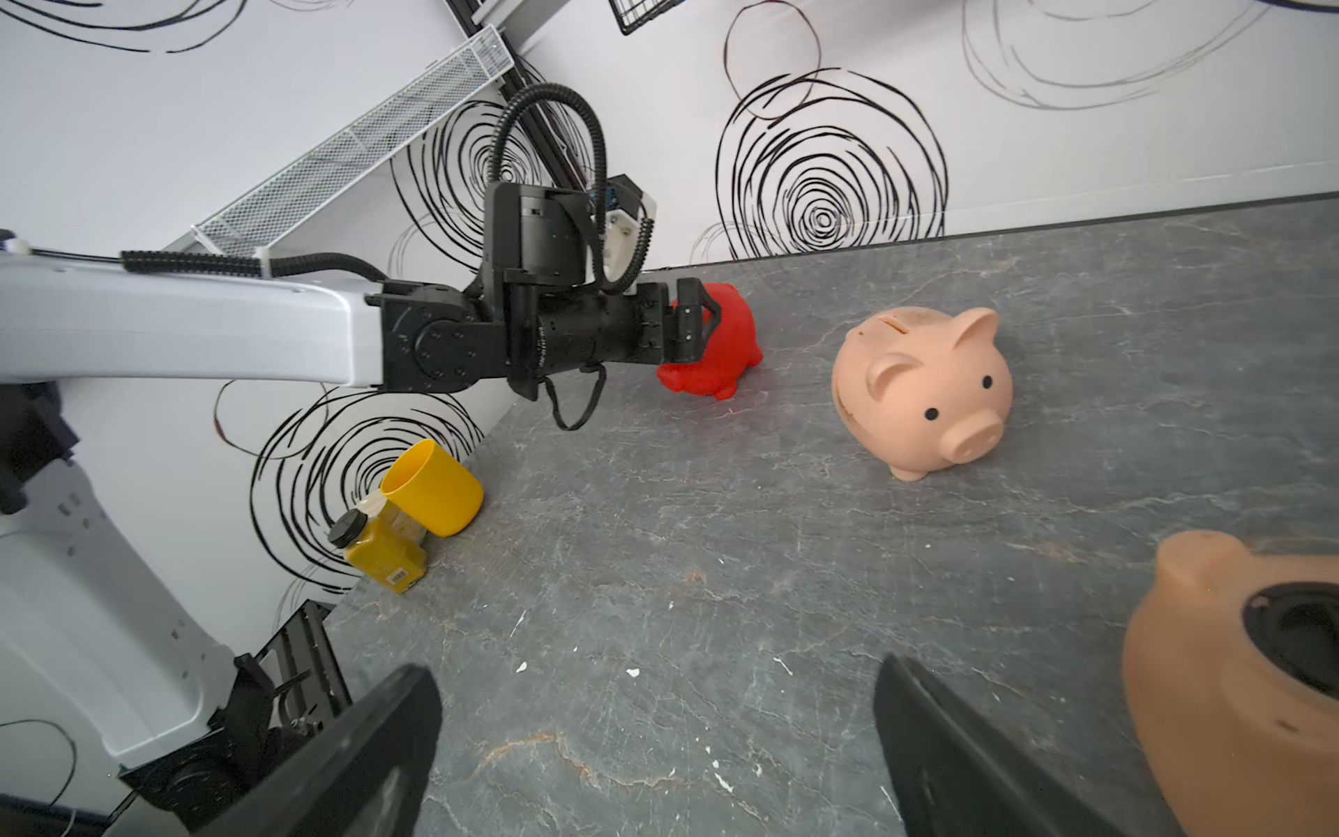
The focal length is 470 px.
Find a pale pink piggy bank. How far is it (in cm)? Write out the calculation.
Pixel: (923, 385)
Endpoints: (905, 308), (939, 469)
Apparent size = sqrt((939 - 905)^2 + (469 - 308)^2) = 165 px
Actual size: about 10.4 cm
Distance from the camera = focal length * actual size / apparent size = 470 * 10.4 / 165 = 29.6 cm
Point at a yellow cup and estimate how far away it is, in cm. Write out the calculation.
Pixel: (429, 483)
Endpoints: (397, 458), (470, 521)
Apparent size = sqrt((470 - 397)^2 + (521 - 458)^2) = 96 px
Actual size: about 11.5 cm
Distance from the camera = focal length * actual size / apparent size = 470 * 11.5 / 96 = 56.3 cm
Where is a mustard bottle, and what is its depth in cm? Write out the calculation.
Pixel: (379, 545)
Endpoints: (350, 509), (416, 581)
Apparent size = sqrt((416 - 350)^2 + (581 - 509)^2) = 98 px
Actual size: about 10.9 cm
Distance from the camera = focal length * actual size / apparent size = 470 * 10.9 / 98 = 52.3 cm
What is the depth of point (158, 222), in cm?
51.5
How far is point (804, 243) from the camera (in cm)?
67.5
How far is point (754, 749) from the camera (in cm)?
28.7
